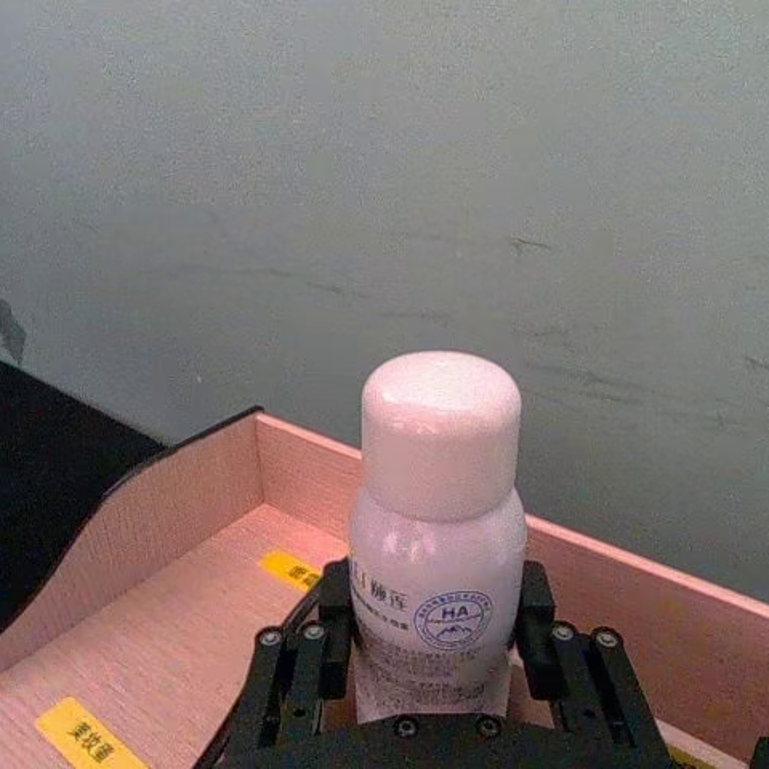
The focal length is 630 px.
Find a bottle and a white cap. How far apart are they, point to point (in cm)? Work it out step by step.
Bottle: at (438, 521), depth ≈ 12.4 cm
White cap: at (438, 409), depth ≈ 11.5 cm
Offset across the image ≈ 2.2 cm
Depth offset = 12.4 - 11.5 = 0.9 cm
Straight-line distance = √(offset across the image² + depth offset²) = √(2.2² + 0.9²) = 2.4 cm
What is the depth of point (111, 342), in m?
0.566
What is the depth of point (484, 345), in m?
0.327
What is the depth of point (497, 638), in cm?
13.9
